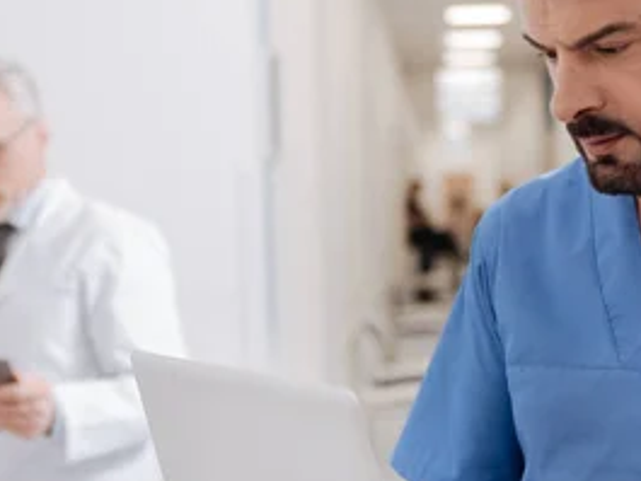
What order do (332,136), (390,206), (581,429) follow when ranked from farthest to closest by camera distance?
(390,206), (332,136), (581,429)

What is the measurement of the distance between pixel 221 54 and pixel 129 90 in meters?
0.26

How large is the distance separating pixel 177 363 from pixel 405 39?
37.5ft

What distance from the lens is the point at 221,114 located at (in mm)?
3354

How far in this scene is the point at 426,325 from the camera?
10.3 m

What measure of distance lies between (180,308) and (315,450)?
8.19 ft

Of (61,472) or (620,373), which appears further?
(61,472)

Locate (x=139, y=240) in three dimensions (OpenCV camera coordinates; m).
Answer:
(-0.34, 0.00, 2.42)

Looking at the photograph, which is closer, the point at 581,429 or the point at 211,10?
the point at 581,429

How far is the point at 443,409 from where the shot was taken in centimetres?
127

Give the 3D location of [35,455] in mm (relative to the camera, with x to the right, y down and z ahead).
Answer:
(-501, 378, 2271)

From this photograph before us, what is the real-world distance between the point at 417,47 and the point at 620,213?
11816 millimetres

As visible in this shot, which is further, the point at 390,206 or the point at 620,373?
the point at 390,206

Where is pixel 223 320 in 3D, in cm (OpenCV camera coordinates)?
(-25, 21, 336)

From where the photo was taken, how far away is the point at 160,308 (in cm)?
239

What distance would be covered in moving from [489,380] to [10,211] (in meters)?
1.42

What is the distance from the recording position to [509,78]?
1556 cm

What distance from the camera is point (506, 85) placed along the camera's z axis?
15.7 meters

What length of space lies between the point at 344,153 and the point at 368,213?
6.49ft

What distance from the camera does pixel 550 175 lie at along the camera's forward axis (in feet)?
4.12

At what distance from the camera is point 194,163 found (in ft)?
11.0

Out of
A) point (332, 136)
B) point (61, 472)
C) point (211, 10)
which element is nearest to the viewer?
point (61, 472)

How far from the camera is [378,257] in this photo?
29.9 ft
